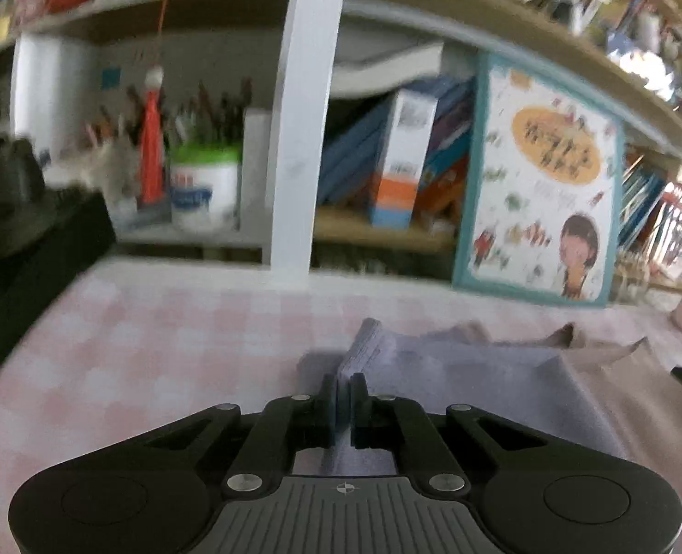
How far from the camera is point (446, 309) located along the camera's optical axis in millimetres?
314

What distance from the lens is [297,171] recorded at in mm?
299

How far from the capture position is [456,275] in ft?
1.14

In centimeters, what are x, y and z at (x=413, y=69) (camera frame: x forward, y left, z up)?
(30.1, -7.3, 21.3)

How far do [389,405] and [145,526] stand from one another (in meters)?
0.07

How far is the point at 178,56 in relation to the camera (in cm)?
46.0

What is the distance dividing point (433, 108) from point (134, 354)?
339mm

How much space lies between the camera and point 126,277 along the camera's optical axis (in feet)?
0.93

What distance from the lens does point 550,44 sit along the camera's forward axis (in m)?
0.29

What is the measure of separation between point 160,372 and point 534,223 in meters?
0.39

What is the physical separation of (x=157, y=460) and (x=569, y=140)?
470 millimetres

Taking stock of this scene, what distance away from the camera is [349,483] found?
5.8 cm

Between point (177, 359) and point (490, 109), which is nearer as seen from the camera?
point (177, 359)

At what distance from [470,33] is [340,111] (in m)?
0.21

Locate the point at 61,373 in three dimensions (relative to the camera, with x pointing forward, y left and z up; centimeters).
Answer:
(16.7, 18.8, -6.1)

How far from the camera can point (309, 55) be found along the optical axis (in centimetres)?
24.9

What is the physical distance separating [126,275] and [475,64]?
0.46 meters

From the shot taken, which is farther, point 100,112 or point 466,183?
point 100,112

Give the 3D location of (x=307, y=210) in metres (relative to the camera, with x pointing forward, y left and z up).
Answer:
(0.318, 0.032, 0.062)

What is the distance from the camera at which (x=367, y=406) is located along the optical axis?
100 millimetres

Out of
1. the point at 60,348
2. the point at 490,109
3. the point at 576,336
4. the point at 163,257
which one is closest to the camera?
the point at 60,348

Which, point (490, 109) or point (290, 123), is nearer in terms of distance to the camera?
point (290, 123)

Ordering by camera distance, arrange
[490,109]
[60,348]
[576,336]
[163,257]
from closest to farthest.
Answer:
1. [60,348]
2. [576,336]
3. [490,109]
4. [163,257]
